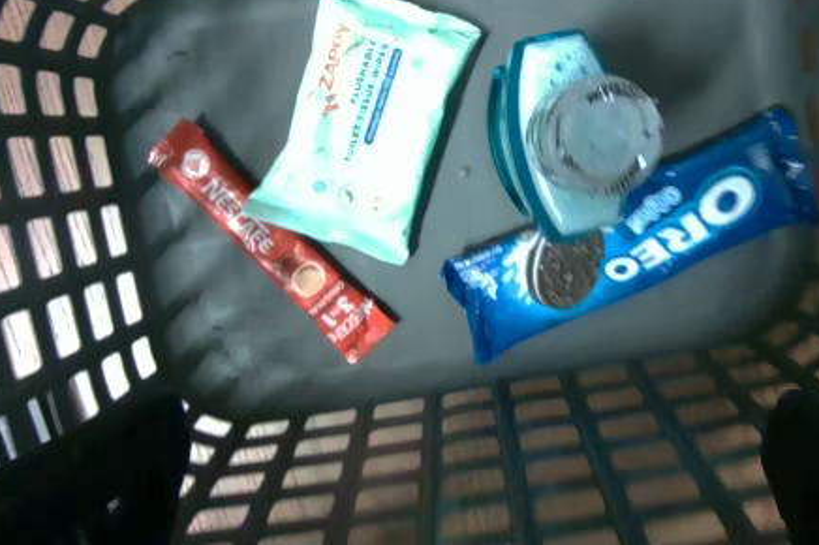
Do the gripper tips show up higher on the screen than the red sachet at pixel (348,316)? Nope.
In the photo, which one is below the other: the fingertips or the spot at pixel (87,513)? The spot at pixel (87,513).
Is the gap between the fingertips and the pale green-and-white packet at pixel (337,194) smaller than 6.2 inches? Nope.
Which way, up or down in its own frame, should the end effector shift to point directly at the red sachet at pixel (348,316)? down
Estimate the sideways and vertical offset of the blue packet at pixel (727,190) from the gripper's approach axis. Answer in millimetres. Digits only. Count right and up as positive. [132, -59]
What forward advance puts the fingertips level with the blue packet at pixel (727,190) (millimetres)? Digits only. 215
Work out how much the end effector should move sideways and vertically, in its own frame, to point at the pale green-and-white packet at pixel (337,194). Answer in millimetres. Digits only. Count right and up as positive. [-68, -57]
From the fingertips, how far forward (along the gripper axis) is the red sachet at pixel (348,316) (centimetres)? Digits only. 19.8
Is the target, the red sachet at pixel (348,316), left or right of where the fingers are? left
